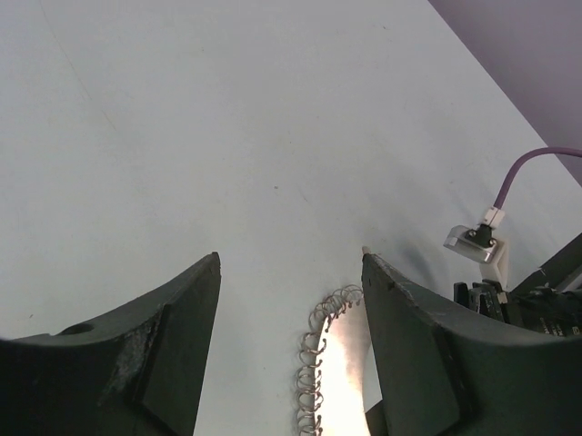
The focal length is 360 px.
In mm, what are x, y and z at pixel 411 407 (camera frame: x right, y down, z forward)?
(30, 48, 91)

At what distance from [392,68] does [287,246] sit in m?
0.379

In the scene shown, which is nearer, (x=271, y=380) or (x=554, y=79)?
(x=271, y=380)

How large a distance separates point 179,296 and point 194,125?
34.6 cm

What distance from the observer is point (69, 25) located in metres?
0.411

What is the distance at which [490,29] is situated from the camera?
2.329 feet

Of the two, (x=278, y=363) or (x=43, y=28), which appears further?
(x=43, y=28)

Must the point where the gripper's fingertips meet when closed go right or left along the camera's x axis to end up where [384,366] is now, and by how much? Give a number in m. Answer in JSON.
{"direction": "right", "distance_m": 0.032}

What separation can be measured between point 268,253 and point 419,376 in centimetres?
29.2

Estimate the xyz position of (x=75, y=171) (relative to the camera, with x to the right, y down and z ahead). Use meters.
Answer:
(-0.213, -0.048, 0.342)

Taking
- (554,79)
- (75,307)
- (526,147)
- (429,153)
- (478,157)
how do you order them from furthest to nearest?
(554,79)
(526,147)
(478,157)
(429,153)
(75,307)

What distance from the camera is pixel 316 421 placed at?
1.028ft

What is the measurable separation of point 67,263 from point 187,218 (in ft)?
0.365

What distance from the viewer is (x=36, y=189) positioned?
12.71 inches

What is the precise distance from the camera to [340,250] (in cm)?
40.1

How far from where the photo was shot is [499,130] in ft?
1.980

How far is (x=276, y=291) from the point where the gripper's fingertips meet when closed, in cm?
21.4

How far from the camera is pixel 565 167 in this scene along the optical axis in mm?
622

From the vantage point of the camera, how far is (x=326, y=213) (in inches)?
16.39

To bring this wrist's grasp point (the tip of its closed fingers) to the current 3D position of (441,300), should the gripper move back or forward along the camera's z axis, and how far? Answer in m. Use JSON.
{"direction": "back", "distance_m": 0.052}

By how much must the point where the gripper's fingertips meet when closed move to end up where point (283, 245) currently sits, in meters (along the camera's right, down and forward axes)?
(-0.010, 0.009, 0.231)

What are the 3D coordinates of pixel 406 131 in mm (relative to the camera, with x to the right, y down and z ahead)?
(165, -132, 523)

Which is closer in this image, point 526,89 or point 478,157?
point 478,157

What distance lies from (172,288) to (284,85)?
0.428 meters

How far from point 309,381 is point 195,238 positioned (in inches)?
6.87

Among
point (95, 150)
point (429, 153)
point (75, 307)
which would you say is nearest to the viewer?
point (75, 307)

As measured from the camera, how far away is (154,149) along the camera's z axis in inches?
14.94
